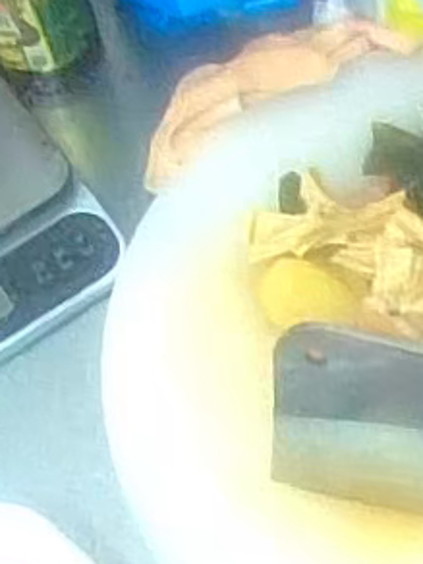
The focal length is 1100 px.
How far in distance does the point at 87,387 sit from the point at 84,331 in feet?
0.107

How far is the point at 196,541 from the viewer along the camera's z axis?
0.595 meters

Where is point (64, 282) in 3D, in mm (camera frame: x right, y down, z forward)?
(-86, 0, 660)

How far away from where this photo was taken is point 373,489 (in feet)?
1.837

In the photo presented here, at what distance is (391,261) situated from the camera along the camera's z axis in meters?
0.610

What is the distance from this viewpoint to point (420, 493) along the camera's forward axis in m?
0.552

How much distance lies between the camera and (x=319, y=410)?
20.98 inches

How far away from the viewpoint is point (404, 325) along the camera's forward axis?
0.582m

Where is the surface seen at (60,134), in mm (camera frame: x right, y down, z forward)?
(-102, -100, 749)

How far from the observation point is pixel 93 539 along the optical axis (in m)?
0.596

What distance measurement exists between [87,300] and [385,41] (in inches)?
10.48

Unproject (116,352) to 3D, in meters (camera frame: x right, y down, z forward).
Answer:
(-0.054, 0.040, 0.643)

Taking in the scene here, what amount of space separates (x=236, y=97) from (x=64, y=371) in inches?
8.06

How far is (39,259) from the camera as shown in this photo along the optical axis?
657 millimetres

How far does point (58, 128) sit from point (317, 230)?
0.700ft

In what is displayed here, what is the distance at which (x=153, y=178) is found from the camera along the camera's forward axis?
27.07 inches
